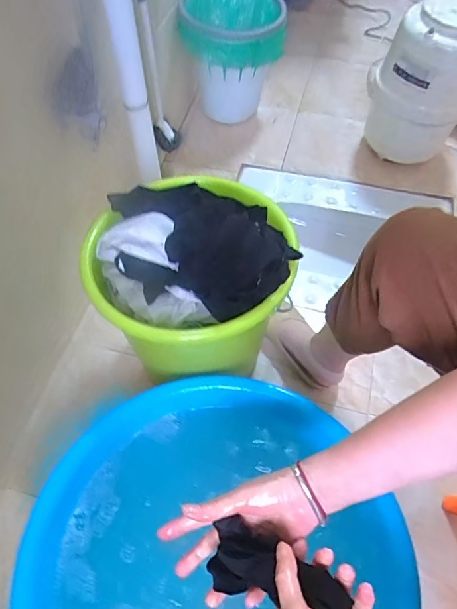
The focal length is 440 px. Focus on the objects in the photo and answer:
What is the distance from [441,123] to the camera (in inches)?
42.09

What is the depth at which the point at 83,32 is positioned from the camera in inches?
26.67

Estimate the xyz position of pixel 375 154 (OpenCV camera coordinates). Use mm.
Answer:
(388, -396, 1178)

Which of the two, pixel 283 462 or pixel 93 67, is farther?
pixel 93 67

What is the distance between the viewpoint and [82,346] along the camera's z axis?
892mm

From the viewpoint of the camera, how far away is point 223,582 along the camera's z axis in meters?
0.408

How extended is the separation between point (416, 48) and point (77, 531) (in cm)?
111.2

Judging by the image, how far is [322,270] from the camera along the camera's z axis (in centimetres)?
122.2

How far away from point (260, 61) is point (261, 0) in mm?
182

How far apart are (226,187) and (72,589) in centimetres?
62.3

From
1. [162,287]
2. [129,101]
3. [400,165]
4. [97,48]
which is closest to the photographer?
[162,287]

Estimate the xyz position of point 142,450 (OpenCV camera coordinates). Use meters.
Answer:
(-0.132, 0.225, 0.655)

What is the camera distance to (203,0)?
3.557 feet

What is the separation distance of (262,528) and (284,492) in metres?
0.051

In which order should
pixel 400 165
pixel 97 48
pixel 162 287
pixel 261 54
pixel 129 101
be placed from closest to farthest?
pixel 162 287 < pixel 97 48 < pixel 129 101 < pixel 261 54 < pixel 400 165

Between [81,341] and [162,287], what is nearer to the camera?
[162,287]

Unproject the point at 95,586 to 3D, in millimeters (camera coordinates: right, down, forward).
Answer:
(-177, 374, 559)

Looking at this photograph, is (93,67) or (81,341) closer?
(93,67)

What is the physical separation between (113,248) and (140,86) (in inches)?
14.85

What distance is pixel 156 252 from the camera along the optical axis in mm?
600

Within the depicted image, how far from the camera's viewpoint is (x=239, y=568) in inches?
15.89

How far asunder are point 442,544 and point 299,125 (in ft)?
3.387

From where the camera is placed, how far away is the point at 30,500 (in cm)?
73.1
